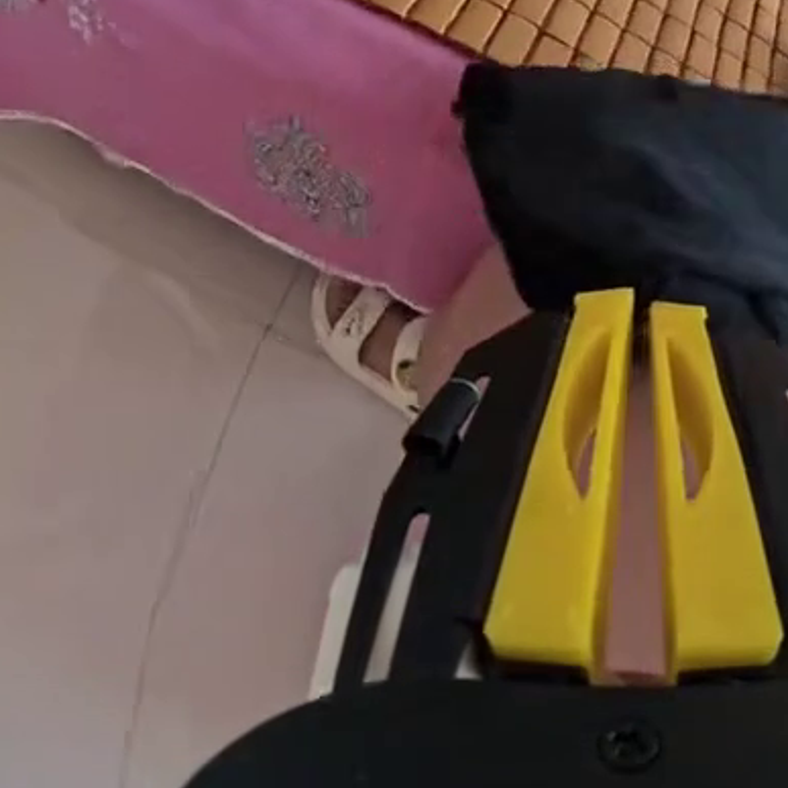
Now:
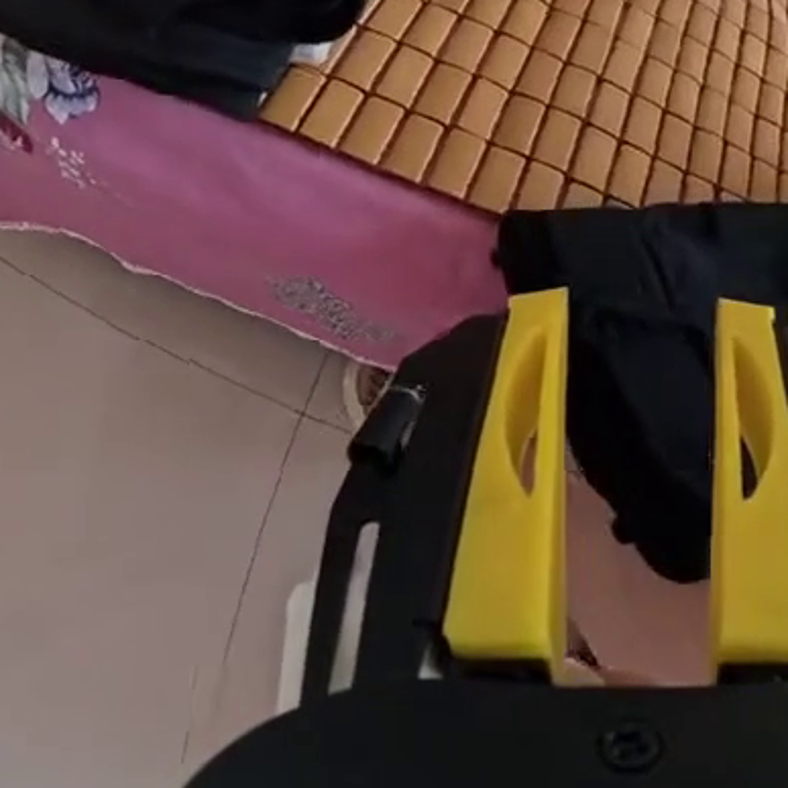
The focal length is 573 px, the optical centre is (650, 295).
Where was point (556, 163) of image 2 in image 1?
[532, 18]
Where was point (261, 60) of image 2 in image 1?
out of view
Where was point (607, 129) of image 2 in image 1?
[582, 0]
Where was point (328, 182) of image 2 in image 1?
[322, 11]
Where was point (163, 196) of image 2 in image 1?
[165, 28]
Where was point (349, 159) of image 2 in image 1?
out of view
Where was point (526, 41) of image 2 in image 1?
out of view
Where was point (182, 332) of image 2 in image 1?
[157, 242]
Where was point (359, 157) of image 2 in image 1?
out of view
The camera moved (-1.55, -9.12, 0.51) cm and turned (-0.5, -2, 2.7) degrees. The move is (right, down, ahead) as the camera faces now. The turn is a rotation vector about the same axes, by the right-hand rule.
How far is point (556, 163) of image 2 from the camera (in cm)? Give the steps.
Match in image 1: (532, 18)
Lens distortion: too large to triangulate
Estimated depth: about 31.3 cm
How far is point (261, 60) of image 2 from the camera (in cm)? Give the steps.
Match in image 1: out of view, so can't triangulate
Estimated depth: about 17.5 cm
